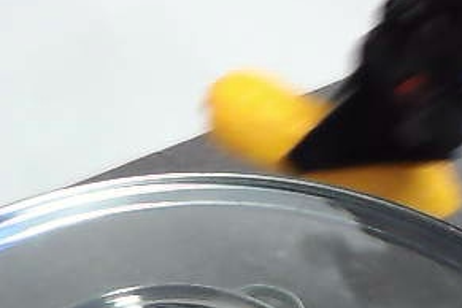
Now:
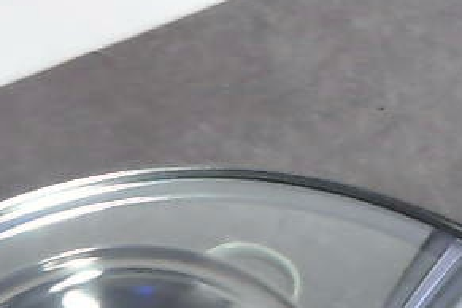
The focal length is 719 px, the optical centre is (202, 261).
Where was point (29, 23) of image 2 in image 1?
[103, 129]
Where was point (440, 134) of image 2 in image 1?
[456, 210]
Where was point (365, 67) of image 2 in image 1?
hidden
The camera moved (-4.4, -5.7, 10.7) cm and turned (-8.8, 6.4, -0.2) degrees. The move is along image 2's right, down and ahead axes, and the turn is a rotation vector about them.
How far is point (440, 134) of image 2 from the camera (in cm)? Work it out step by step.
Same point in image 1: (456, 210)
Lens distortion: small
Without the rotation = (456, 210) rotated by (8.8, -6.4, 0.2) degrees = (374, 101)
Shift in x = 374 - 440 = -66 px
Pixels from centre = 374 - 202 = 172 px
Depth = (focal length × move right - pixels from centre × move ahead) / shift = (719 × (-4.4) - 172 × 10.7) / (-66) = (-3163.6 - 1840.4) / (-66) = -5004 / (-66) = 75.8 cm
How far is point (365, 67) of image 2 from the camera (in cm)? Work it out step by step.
Same point in image 1: hidden, so can't triangulate
Depth ≈ 83.6 cm
